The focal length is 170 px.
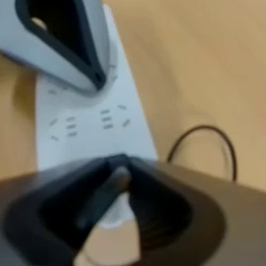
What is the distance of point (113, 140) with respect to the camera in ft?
0.463

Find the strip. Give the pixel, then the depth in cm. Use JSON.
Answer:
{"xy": [81, 123], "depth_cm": 14.3}

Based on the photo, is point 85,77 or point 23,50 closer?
point 23,50

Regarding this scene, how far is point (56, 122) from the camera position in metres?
0.143

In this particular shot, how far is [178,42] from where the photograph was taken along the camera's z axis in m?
0.194

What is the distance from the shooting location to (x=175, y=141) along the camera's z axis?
16.9 cm

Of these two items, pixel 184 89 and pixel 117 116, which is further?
pixel 184 89

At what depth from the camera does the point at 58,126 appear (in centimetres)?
14.2

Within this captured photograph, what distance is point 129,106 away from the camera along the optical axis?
5.90 inches

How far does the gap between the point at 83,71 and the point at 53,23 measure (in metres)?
0.064

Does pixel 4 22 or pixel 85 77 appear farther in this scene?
pixel 85 77

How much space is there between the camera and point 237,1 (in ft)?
0.734

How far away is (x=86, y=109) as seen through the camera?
14.5 centimetres

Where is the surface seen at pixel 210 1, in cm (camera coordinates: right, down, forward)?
(14.3, -21.3, 21.7)

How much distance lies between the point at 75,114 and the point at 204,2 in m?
0.275

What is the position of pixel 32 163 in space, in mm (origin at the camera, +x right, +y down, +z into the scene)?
(-98, 36, 157)

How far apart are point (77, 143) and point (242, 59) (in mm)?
229

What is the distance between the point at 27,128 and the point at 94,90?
0.315ft
